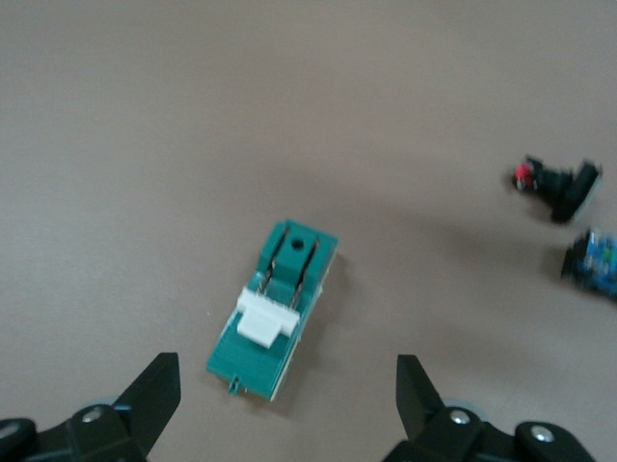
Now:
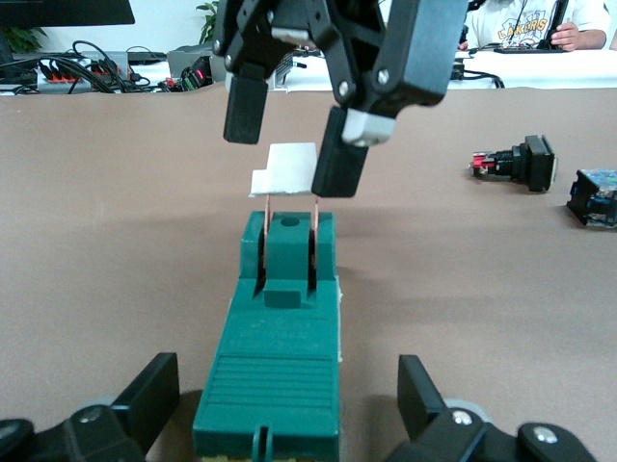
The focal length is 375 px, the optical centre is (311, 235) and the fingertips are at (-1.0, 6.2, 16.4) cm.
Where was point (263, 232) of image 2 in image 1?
[278, 247]
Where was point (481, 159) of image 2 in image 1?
[526, 170]
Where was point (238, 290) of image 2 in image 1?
[252, 279]
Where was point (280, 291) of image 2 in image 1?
[277, 286]
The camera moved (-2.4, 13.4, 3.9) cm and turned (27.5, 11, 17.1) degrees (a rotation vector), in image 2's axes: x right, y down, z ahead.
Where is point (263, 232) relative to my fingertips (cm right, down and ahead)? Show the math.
Same point in image 1: (278, 247)
Lens distortion: small
Without the rotation = (278, 247) rotated by (-27.5, -11, -17.1) degrees = (229, 472)
Shift in y = 472 - 232 = 240 px
Pixels from centre = 472 - 235 = 237 px
Depth = (focal length * move down - pixels from centre * move ahead) / shift = (375 * 13.4 - 237 * 3.9) / 240 = (5025 - 924.3) / 240 = 4100.7 / 240 = 17.1 cm
Right of the camera = (x - centre x) * depth / focal length = (263 - 311) * 17.1 / 375 = -2.2 cm
Down from the camera = (y - centre y) * depth / focal length = (232 - 235) * 17.1 / 375 = -0.1 cm
Offset = (right, down, depth) - fingertips = (-2.2, -0.1, 17.1) - (-1.0, 6.2, 16.4) = (-1.2, -6.3, 0.7) cm
Is that point where the fingertips would close? no
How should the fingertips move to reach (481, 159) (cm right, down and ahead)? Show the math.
Same point in image 1: (526, 170)
Lens distortion: small
Without the rotation = (526, 170) rotated by (-27.5, -11, -17.1) degrees = (439, 303)
Shift in y = 303 - 159 = 144 px
Pixels from centre = 303 - 235 = 68 px
Depth = (focal length * move down - pixels from centre * move ahead) / shift = (375 * 13.4 - 68 * 3.9) / 144 = (5025 - 265.2) / 144 = 4759.8 / 144 = 33.1 cm
Right of the camera = (x - centre x) * depth / focal length = (481 - 311) * 33.1 / 375 = 15.0 cm
Down from the camera = (y - centre y) * depth / focal length = (159 - 235) * 33.1 / 375 = -6.7 cm
Offset = (right, down, depth) - fingertips = (15.0, -6.7, 33.1) - (-1.0, 6.2, 16.4) = (16.0, -12.9, 16.7) cm
Is that point where the fingertips would close? no
